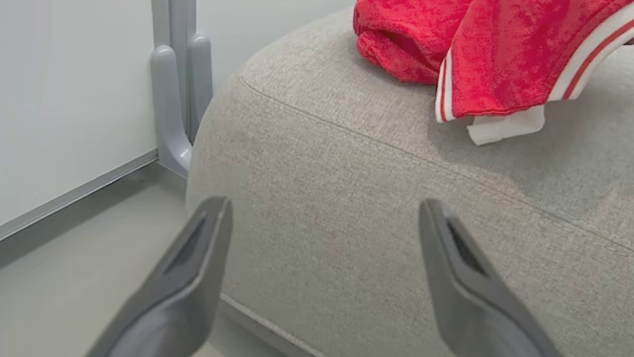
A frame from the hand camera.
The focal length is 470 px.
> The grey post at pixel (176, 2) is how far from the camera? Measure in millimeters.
634 millimeters
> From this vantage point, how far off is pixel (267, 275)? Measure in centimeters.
41.1 centimeters
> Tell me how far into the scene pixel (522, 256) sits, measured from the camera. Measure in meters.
0.300 meters
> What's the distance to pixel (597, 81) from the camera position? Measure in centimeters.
39.5 centimeters
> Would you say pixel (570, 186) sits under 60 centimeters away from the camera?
yes
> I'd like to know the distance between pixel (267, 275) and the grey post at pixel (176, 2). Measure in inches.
16.6 inches
